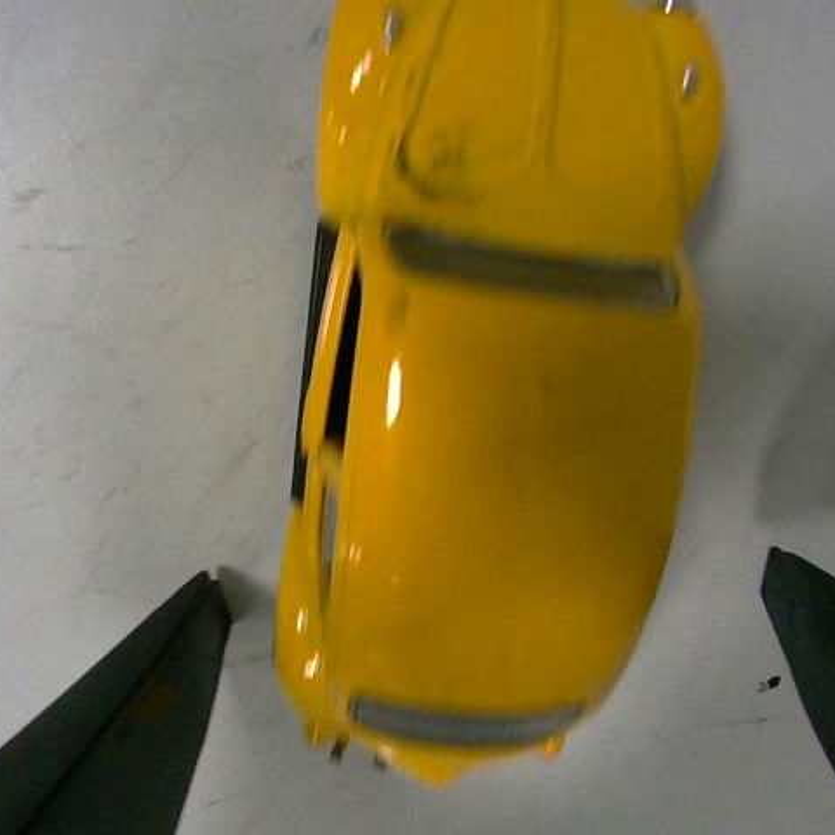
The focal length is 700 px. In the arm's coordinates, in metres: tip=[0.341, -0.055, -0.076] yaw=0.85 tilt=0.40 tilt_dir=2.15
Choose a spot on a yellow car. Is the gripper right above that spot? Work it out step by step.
Yellow car: at (519, 148)
Where the gripper would land: (460, 581)
Error right in the image: about -0.001 m
Error up in the image: about 0.054 m
Image right, in the arm's axes = (cos(yaw), sin(yaw)) = (cos(0.85), sin(0.85)) = (0.660, 0.751)
Image up, in the arm's axes = (-sin(yaw), cos(yaw)) = (-0.751, 0.660)
Move = error right * image right + error up * image up = -0.001 * (0.660, 0.751) + 0.054 * (-0.751, 0.660) = (-0.041, 0.035) m
Target = tip + move = (0.341, -0.055) + (-0.041, 0.035) = (0.300, -0.020) m
Distance to move = sqrt((-0.041)^2 + 0.035^2) = 0.054 m
Lined up (within 0.02 m)? 0.054 >= 0.02, so no
